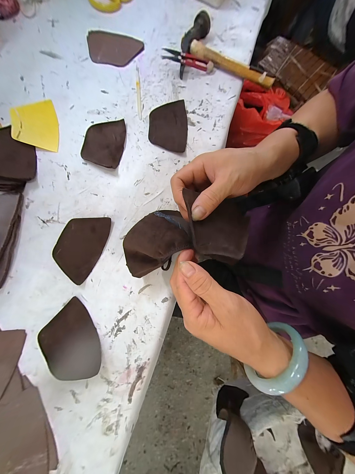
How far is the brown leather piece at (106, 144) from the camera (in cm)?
28.4
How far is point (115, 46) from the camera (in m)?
0.325
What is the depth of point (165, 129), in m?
0.288
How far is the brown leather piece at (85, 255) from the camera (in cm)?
25.1
